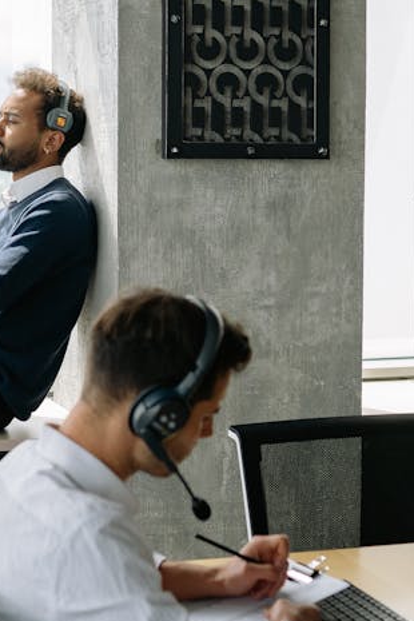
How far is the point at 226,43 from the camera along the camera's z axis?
10.5ft

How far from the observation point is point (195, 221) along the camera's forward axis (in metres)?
3.22

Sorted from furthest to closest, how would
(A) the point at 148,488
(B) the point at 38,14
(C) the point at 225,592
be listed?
1. (B) the point at 38,14
2. (A) the point at 148,488
3. (C) the point at 225,592

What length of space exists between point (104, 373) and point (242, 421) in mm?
1514

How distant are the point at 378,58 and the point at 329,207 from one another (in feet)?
3.23

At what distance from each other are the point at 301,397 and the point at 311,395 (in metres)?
0.03

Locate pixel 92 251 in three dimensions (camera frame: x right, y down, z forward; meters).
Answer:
(-0.27, -0.14, 3.34)

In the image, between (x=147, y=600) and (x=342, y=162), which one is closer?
(x=147, y=600)

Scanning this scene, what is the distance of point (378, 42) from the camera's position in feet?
13.6

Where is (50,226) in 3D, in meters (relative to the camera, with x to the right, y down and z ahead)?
(-0.36, -0.19, 3.22)

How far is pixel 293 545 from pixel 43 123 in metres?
1.31

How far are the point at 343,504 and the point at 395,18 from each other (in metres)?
2.02

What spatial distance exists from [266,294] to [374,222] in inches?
38.5

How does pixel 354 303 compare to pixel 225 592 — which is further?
pixel 354 303

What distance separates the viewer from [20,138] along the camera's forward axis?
3387 mm

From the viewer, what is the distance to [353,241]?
334 centimetres

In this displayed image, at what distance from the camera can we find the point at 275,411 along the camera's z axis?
130 inches

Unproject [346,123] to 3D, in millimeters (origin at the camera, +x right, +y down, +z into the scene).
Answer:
(329, -442, 3335)

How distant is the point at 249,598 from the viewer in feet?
6.89

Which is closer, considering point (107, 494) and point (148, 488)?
point (107, 494)

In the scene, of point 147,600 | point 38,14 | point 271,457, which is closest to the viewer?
point 147,600

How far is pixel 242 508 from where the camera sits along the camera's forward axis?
3.36 metres

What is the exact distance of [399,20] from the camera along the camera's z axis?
4.16 m
